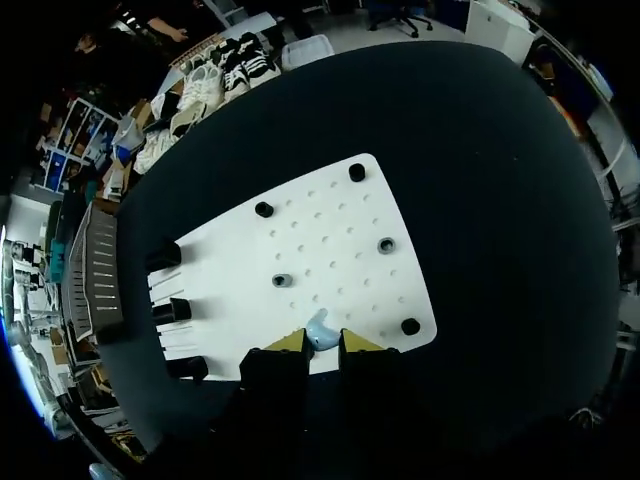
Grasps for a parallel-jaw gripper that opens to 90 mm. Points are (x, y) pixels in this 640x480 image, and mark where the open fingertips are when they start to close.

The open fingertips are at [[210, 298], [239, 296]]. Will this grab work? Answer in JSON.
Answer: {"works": false, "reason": "misses"}

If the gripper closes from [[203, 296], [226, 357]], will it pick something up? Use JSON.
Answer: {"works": false, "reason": "misses"}

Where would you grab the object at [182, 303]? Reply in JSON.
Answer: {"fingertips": [[187, 335], [199, 281]]}

